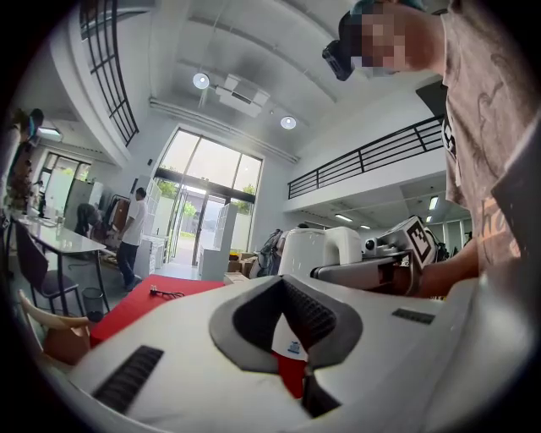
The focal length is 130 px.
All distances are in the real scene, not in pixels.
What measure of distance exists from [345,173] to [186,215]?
3972mm

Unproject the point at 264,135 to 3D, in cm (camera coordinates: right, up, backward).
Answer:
(-34.9, 246.8, -360.5)

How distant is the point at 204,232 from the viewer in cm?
301.6

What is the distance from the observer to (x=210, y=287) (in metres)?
0.667

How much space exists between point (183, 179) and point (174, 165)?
47.0cm

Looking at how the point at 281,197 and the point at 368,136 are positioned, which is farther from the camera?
the point at 281,197

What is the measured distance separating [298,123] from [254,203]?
9.099ft

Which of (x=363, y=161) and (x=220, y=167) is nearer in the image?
(x=363, y=161)

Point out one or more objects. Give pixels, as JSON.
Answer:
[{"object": "red table", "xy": [135, 299]}, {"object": "kettle", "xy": [317, 249]}]

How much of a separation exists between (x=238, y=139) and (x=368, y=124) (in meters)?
3.452

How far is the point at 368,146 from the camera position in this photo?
2.185 metres

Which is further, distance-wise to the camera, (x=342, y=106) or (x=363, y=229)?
(x=363, y=229)

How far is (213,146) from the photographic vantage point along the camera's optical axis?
3165 millimetres

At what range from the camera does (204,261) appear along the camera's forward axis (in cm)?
215.0

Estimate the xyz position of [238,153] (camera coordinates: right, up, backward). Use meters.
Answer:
(-1.098, 1.843, -3.545)

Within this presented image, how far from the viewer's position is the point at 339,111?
107.67 inches

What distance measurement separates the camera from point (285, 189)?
4052 millimetres

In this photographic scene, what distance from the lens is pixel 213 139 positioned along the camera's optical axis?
3.114 m
